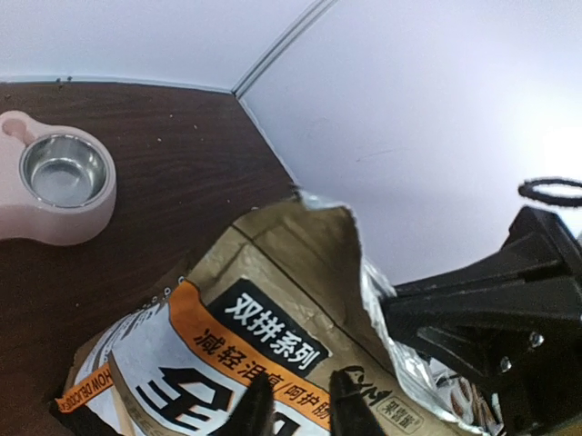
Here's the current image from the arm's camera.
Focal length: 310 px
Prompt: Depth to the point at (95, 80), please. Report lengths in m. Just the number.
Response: 0.454

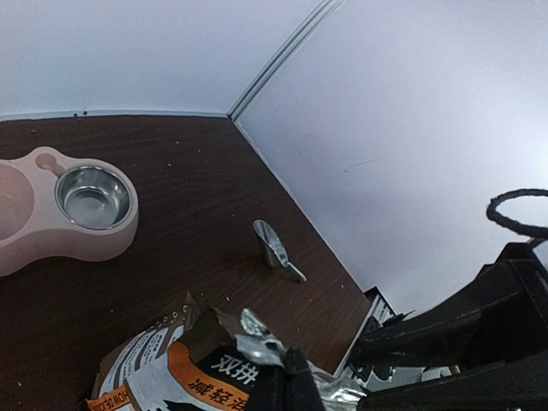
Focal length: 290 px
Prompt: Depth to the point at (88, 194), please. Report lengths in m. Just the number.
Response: 0.373

